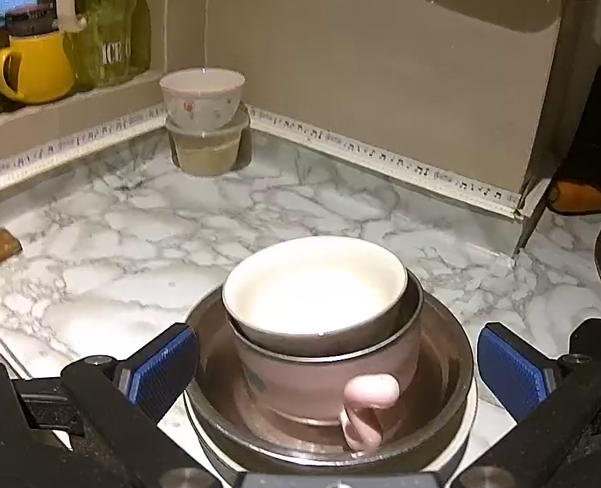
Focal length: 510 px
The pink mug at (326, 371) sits eleven inches from the camera.
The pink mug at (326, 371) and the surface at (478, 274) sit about twelve inches from each other.
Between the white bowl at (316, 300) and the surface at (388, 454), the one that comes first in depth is the surface at (388, 454).
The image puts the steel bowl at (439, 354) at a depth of thirteen inches.
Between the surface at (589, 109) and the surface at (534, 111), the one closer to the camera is the surface at (534, 111).
